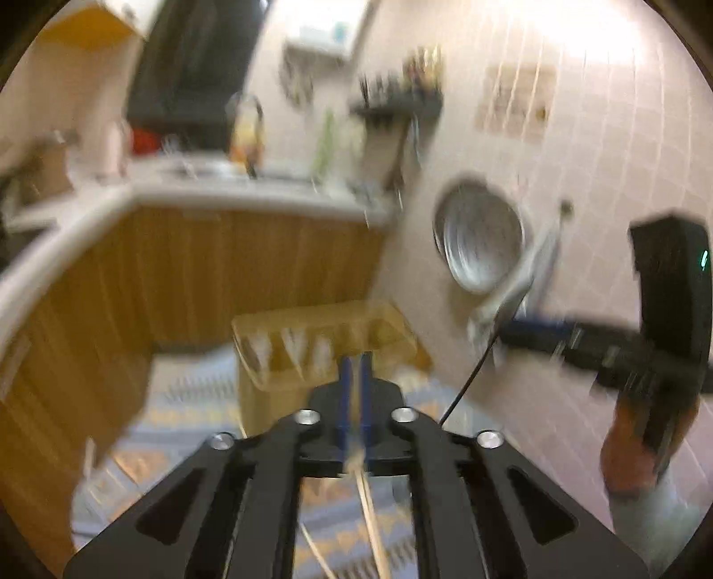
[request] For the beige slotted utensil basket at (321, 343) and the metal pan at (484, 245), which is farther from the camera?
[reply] metal pan
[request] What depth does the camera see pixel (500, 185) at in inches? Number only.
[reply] 24.5
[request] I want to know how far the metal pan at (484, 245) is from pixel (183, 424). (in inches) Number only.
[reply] 30.0
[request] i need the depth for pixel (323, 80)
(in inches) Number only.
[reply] 44.2
